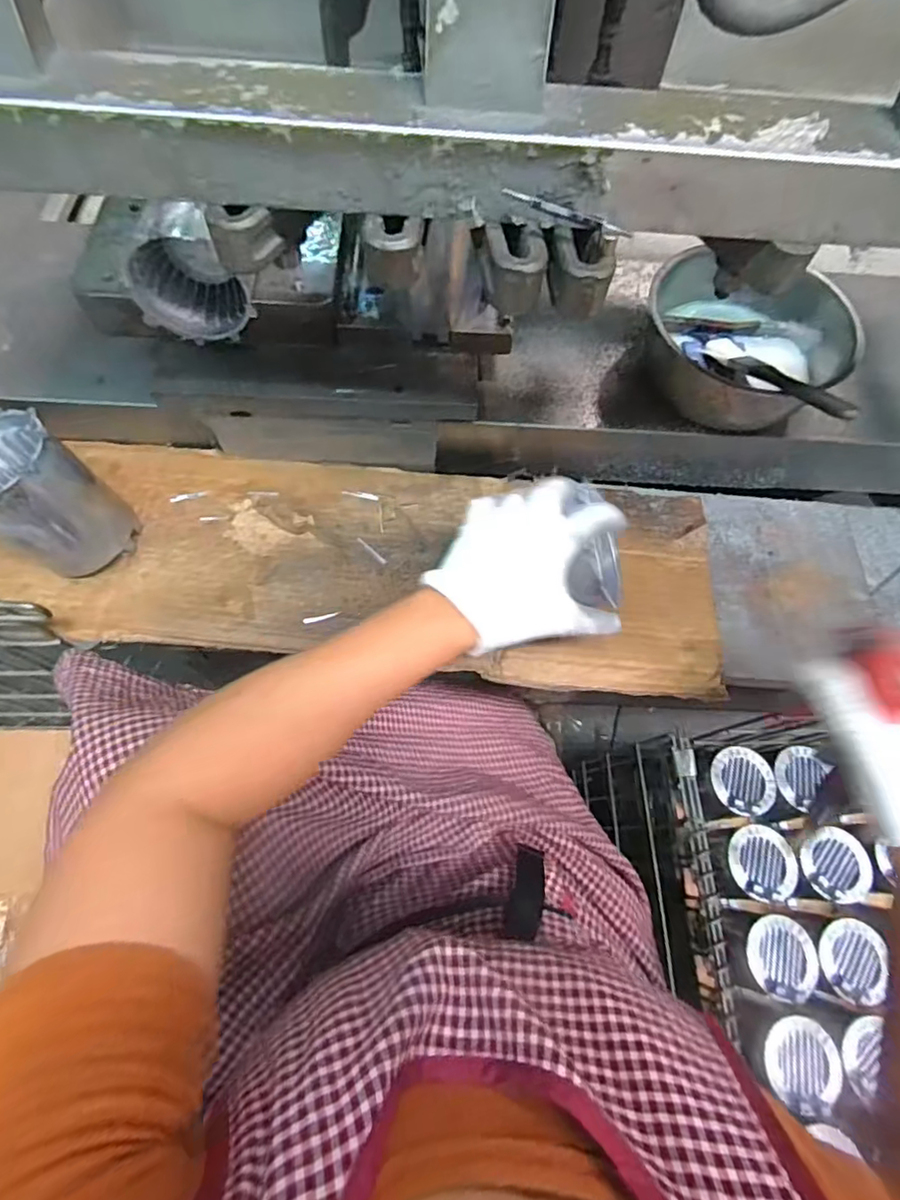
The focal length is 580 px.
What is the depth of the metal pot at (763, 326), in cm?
55.6
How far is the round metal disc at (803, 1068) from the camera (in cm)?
63.8
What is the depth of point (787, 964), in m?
0.67
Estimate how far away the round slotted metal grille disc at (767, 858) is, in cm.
70.7
